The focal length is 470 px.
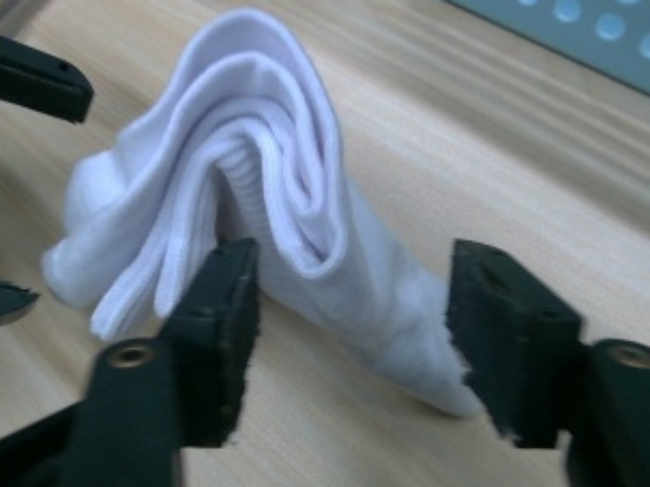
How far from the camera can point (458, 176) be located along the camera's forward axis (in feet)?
0.559

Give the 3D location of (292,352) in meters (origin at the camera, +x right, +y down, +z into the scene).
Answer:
(-0.011, 0.038, 0.160)

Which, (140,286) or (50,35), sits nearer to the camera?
(140,286)

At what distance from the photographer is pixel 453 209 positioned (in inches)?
6.56

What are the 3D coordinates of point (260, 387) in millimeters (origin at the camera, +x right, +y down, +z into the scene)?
(-22, 49, 158)

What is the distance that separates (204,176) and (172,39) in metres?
0.131

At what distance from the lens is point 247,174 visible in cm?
11.8

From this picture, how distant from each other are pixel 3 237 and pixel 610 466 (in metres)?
0.228

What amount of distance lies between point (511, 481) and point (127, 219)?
0.132 m

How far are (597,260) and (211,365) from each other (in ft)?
0.439

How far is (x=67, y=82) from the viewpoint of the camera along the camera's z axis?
0.533 feet

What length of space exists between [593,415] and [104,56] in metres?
0.244

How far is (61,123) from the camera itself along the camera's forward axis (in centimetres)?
21.5

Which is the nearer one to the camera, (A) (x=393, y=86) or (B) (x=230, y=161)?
(B) (x=230, y=161)

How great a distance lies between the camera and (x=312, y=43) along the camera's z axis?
0.666 feet

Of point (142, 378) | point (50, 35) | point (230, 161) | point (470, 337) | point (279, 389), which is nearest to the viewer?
point (142, 378)

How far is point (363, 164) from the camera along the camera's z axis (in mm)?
179

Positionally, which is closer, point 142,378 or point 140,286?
point 142,378

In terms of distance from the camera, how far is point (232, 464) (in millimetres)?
151

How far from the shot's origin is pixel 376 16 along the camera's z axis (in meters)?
0.201

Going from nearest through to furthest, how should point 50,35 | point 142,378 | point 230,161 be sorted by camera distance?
point 142,378 → point 230,161 → point 50,35

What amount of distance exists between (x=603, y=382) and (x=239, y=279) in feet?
0.189

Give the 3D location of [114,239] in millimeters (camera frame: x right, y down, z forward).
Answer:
(-57, -1, 125)
